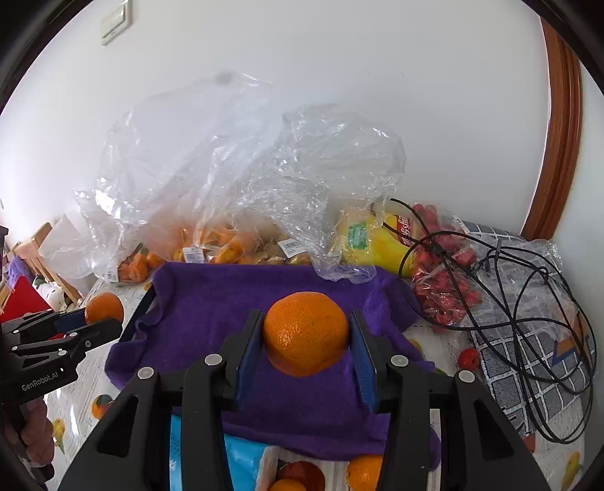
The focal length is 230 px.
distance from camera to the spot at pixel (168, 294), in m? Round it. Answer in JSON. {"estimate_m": 0.30}
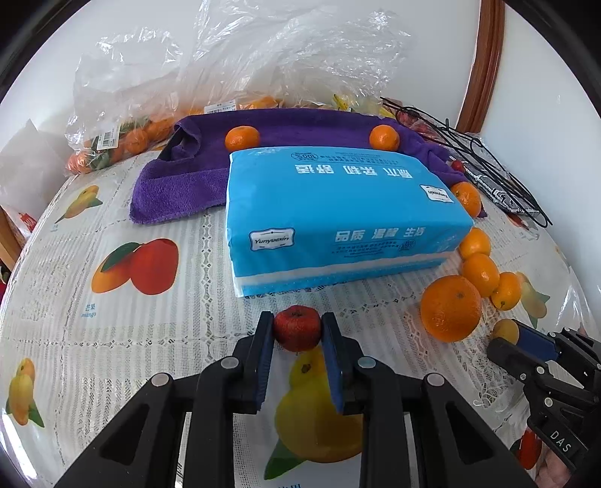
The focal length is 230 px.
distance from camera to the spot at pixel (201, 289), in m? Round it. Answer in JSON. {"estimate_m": 0.14}
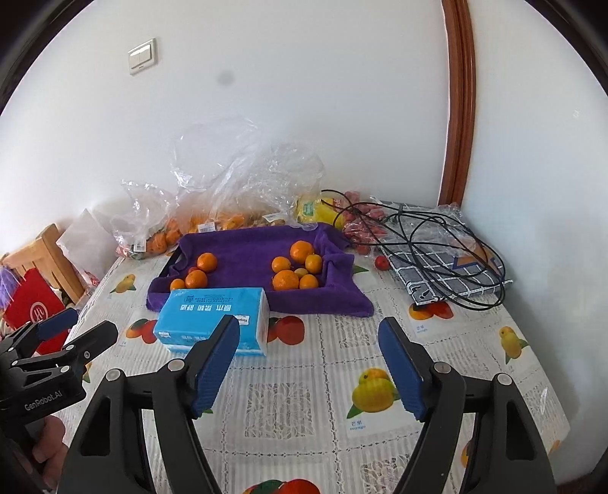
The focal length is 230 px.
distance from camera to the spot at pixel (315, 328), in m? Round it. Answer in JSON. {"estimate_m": 0.33}
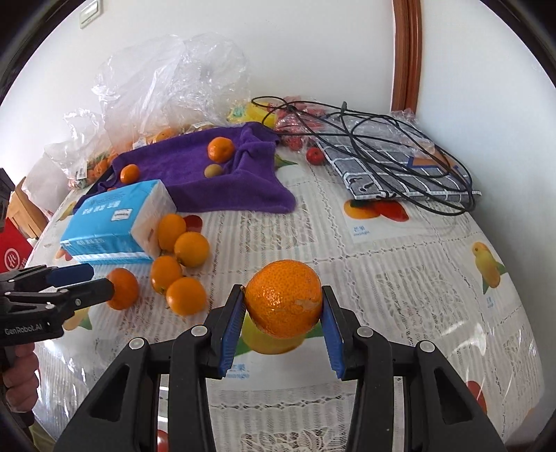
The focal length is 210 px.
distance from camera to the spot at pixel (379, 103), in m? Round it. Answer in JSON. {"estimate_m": 0.45}
